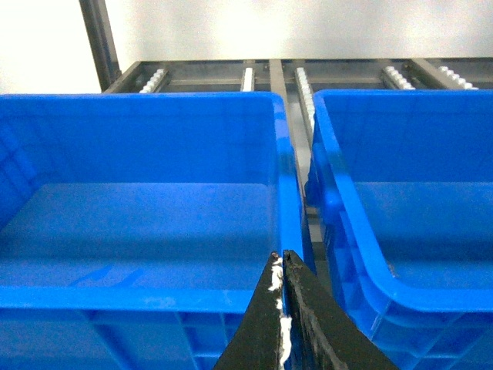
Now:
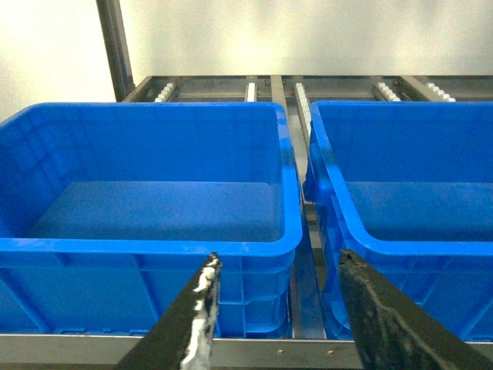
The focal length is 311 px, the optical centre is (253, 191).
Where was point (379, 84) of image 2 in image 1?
[387, 68]
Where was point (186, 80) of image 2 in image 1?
[178, 65]
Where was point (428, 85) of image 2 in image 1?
[441, 68]
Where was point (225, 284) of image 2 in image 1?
[204, 338]
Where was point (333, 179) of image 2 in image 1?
[343, 191]
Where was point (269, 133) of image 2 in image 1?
[265, 128]
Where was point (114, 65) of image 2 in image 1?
[96, 50]
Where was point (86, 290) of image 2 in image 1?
[27, 343]
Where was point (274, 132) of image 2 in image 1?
[271, 129]
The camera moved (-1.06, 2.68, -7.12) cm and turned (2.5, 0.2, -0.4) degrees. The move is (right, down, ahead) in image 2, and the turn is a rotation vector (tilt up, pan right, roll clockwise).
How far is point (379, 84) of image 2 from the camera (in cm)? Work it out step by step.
Same point in image 1: (387, 68)
Lens distortion: small
With the camera's turn undone = (387, 68) rotated by (-2.5, -0.2, 0.4) degrees = (384, 85)
Disparity in x = 384 - 379 = 5 px, too small to triangulate
Depth ≈ 109.0 cm
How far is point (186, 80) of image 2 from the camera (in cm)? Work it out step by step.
Same point in image 1: (178, 65)
Lens distortion: small
With the camera's turn undone = (178, 65) rotated by (-2.5, -0.2, 0.4) degrees = (179, 80)
Disparity in x = 179 - 186 = -7 px, too small to triangulate
Depth ≈ 111.6 cm
